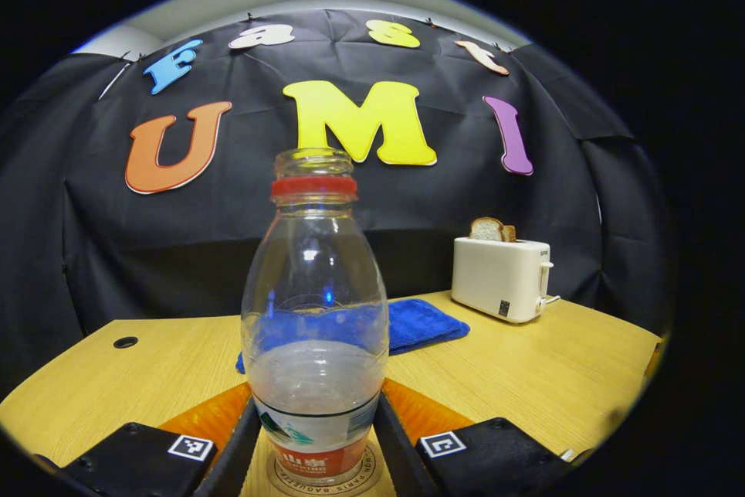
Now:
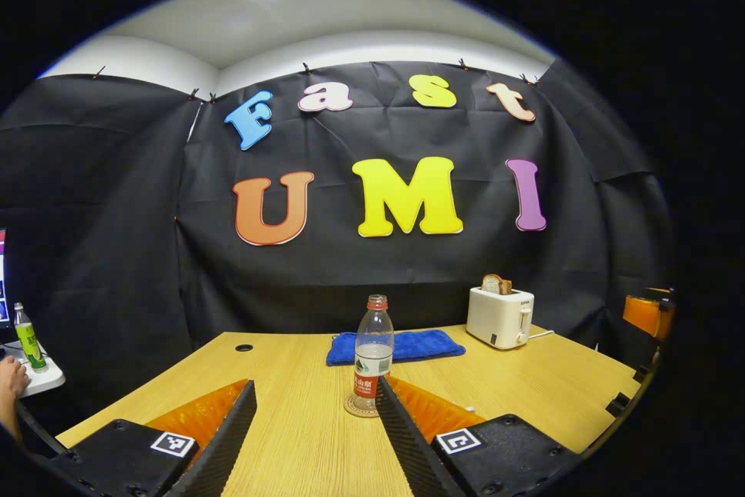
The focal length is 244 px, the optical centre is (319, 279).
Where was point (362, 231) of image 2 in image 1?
[293, 160]
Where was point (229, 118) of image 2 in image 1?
[149, 69]
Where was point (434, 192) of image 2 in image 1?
[395, 115]
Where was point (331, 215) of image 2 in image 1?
[250, 145]
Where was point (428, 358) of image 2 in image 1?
[418, 346]
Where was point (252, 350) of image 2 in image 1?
[135, 346]
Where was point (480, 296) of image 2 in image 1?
[475, 246]
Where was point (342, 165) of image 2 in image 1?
[271, 90]
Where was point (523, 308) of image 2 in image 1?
[542, 261]
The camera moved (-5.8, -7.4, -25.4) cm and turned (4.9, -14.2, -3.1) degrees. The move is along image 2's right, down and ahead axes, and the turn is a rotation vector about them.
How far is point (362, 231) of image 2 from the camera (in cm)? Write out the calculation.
In image 1: (293, 160)
Lens distortion: too large to triangulate
Depth by eye: about 73.5 cm
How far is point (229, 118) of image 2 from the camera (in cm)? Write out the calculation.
In image 1: (149, 69)
Lens distortion: too large to triangulate
Depth by eye: about 83.7 cm
